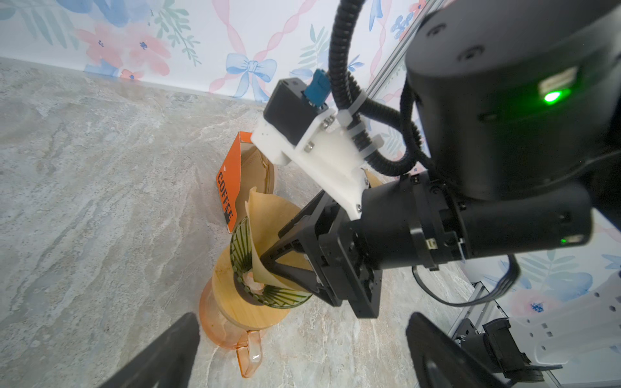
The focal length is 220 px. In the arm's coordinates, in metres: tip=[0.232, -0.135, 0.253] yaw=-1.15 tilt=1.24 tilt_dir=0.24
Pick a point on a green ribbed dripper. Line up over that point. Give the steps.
Green ribbed dripper: at (240, 248)
Going straight down, the gripper lands at: (207, 377)
Error right in the image ≈ -0.018 m, ignoring height (the point only appears right of the landing spot because of the viewpoint)
Error up in the image ≈ 0.076 m
Image right, in the arm's axes = (cos(yaw), sin(yaw)) = (cos(-1.15), sin(-1.15)) = (0.408, -0.913)
Image up, in the arm's axes = (-sin(yaw), cos(yaw)) = (0.913, 0.408)
Move = error right * image right + error up * image up = -0.018 * (0.408, -0.913) + 0.076 * (0.913, 0.408) = (0.062, 0.047) m
New position = tip + move = (0.232, -0.135) + (0.062, 0.047) = (0.294, -0.088) m
Distance to move = sqrt(0.062^2 + 0.047^2) = 0.078 m
Lined up before moving (within 0.02 m)? 0.078 >= 0.02, so no
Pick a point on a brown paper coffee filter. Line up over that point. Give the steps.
Brown paper coffee filter: at (266, 215)
Going straight down, the gripper lands at: (207, 377)
Error right in the image ≈ -0.002 m
Error up in the image ≈ 0.111 m
Image right, in the arm's axes = (cos(yaw), sin(yaw)) = (cos(-1.15), sin(-1.15)) = (0.408, -0.913)
Image up, in the arm's axes = (-sin(yaw), cos(yaw)) = (0.913, 0.408)
Move = error right * image right + error up * image up = -0.002 * (0.408, -0.913) + 0.111 * (0.913, 0.408) = (0.101, 0.047) m
New position = tip + move = (0.232, -0.135) + (0.101, 0.047) = (0.333, -0.088) m
Distance to move = sqrt(0.101^2 + 0.047^2) = 0.111 m
Lined up before moving (within 0.02 m)? 0.111 >= 0.02, so no
